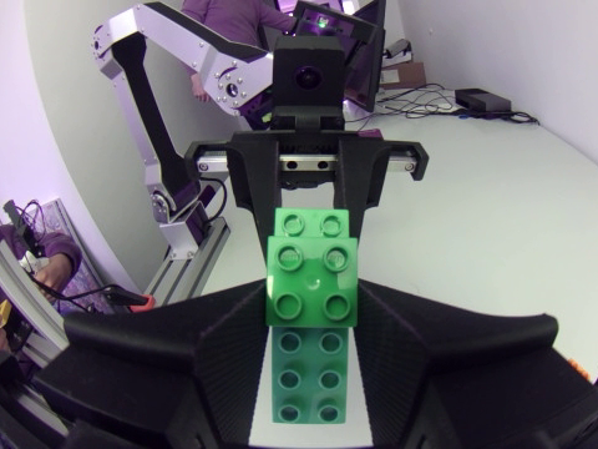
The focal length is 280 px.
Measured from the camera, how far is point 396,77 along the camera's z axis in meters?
1.891

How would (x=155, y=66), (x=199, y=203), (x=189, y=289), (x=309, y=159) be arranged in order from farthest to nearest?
1. (x=155, y=66)
2. (x=199, y=203)
3. (x=189, y=289)
4. (x=309, y=159)

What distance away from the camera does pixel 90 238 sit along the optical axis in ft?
3.816

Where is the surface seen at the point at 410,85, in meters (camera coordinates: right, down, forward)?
(0.849, -1.064, 1.871)

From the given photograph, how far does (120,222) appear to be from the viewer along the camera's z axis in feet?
4.117

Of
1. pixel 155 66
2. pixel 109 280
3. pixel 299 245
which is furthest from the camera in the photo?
pixel 155 66

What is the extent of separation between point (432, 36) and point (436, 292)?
5.869 feet

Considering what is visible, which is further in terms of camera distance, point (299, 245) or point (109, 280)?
point (109, 280)

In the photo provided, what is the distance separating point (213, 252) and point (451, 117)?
83.2 cm

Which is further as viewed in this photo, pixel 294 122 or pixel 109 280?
pixel 109 280

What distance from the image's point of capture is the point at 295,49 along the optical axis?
0.554 feet

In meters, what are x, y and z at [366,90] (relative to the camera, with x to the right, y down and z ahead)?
(0.213, -0.426, 0.813)

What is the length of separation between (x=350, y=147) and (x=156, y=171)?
1.071 feet

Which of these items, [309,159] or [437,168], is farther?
[437,168]

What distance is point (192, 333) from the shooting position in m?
0.048

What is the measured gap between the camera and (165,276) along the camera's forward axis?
41.0 cm

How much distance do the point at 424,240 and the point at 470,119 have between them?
2.090 feet

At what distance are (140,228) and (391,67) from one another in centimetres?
206.3

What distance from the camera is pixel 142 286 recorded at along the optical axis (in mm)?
1369

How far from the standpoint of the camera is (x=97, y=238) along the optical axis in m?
1.154

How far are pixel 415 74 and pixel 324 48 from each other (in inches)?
83.32

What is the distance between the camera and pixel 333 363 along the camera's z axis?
0.100 meters

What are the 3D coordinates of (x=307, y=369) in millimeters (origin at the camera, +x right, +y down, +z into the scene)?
(2, 57, 101)
